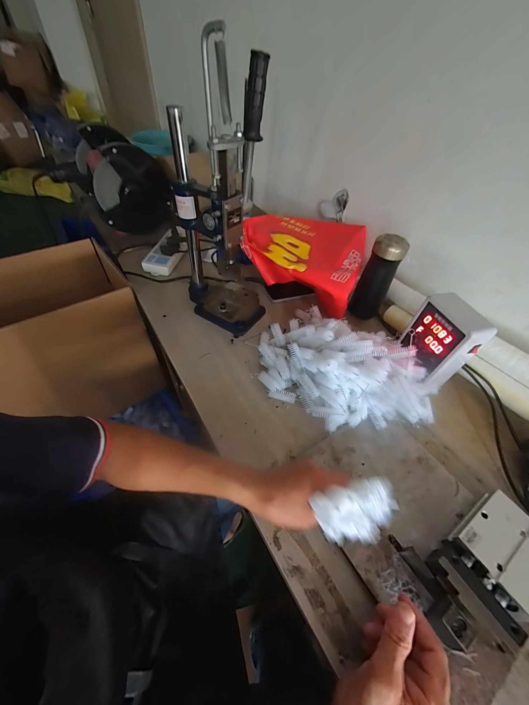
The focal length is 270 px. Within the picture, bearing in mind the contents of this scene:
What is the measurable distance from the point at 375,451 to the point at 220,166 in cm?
53.5

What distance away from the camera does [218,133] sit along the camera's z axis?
0.39m

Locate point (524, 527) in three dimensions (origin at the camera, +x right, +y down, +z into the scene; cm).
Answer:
(35.5, 23.9, 36.3)

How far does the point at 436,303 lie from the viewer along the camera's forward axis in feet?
1.56

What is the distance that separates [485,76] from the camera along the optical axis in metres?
0.46

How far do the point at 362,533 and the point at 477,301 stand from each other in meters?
0.57

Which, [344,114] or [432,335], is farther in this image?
[344,114]

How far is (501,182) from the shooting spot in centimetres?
49.9

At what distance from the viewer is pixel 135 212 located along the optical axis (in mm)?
827

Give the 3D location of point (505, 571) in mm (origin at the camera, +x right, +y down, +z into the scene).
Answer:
(299, 271, 330)

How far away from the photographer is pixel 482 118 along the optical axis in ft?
1.68

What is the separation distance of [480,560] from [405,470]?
0.13m

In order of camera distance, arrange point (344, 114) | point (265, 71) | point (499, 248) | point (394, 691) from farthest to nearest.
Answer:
1. point (344, 114)
2. point (499, 248)
3. point (265, 71)
4. point (394, 691)

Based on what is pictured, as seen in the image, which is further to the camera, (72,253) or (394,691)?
(72,253)

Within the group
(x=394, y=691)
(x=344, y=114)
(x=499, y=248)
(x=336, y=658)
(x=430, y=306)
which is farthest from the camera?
(x=344, y=114)

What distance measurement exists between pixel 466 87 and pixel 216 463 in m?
0.78

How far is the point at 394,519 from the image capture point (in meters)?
0.39

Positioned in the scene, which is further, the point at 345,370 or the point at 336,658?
the point at 345,370

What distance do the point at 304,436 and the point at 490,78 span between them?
702mm

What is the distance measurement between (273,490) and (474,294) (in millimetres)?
607

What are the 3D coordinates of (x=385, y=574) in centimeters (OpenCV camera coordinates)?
(15.8, 29.0, 34.8)

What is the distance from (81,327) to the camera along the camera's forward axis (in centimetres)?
63.1

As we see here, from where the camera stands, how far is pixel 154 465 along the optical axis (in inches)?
13.96
